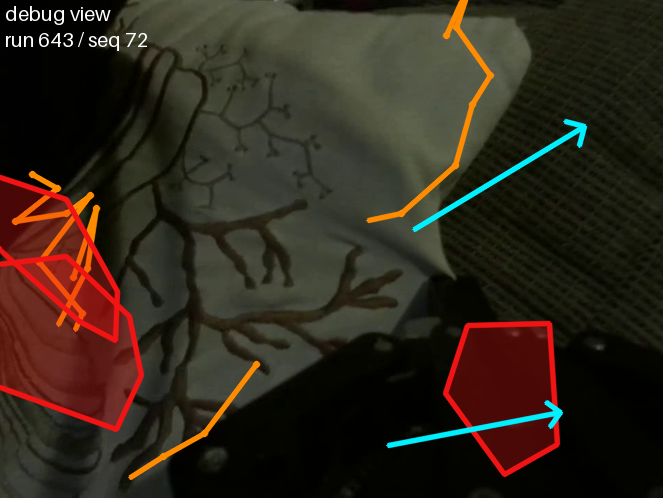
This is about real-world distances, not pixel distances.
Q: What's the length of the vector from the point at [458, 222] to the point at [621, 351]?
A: 136 millimetres
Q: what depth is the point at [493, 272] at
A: 231 millimetres
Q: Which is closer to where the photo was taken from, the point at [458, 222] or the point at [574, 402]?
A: the point at [574, 402]
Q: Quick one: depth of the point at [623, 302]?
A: 212 millimetres
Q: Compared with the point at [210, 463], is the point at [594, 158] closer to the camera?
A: no
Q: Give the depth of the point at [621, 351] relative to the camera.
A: 113 millimetres
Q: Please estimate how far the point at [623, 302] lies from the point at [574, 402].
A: 147 millimetres
